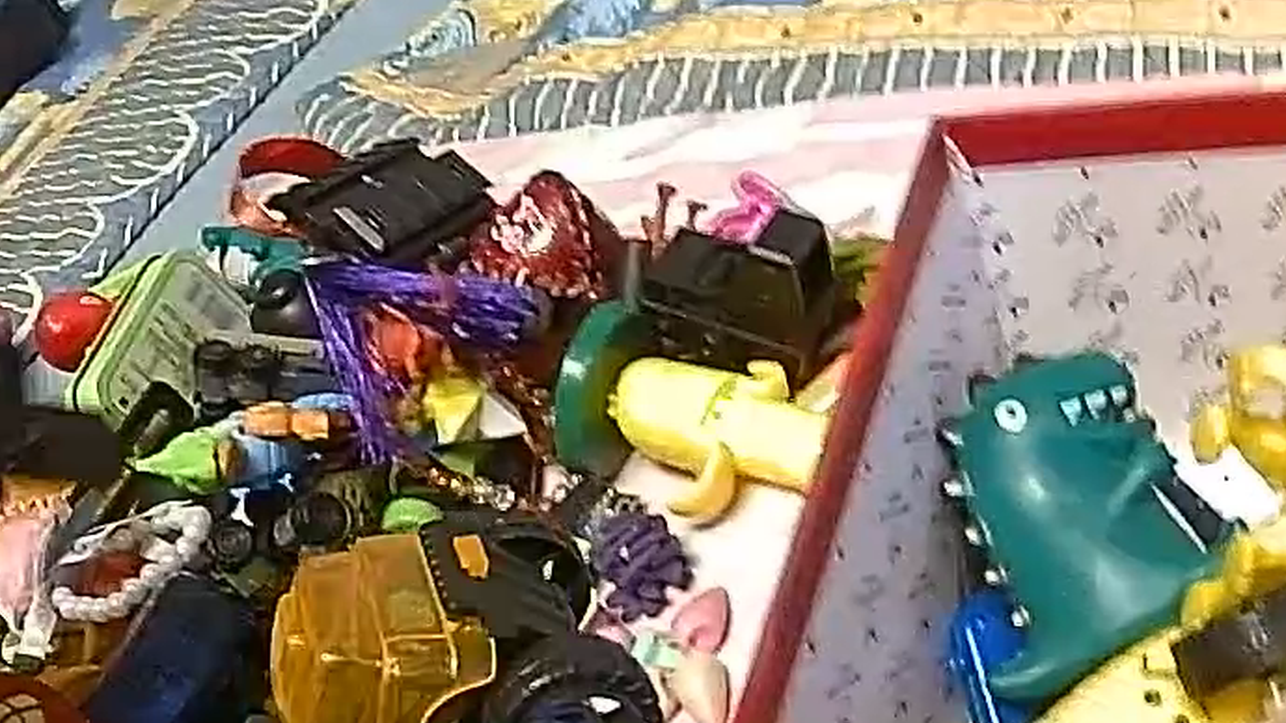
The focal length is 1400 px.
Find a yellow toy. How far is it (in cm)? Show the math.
Position in the image: (722, 427)
Edge pixels: (715, 519), (721, 370)
Span in pixels = sqrt((721 - 715)^2 + (519 - 370)^2) = 149 px
Real span ≈ 4.1 cm
Distance = focal length * real span / span in pixels = 1400 * 4.1 / 149 = 38.5 cm
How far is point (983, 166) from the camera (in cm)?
28.4
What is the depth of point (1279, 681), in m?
0.204
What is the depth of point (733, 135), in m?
0.523
